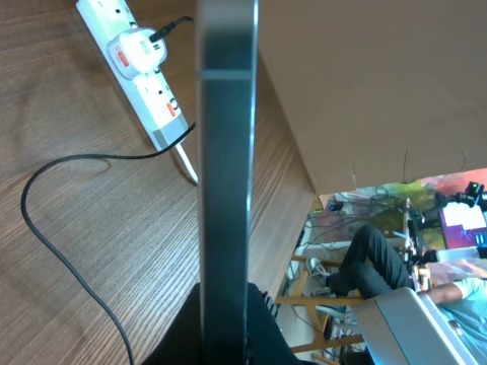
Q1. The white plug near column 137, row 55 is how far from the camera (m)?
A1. I'd say 0.377 m.

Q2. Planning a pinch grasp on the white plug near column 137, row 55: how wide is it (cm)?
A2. Around 5.0 cm across.

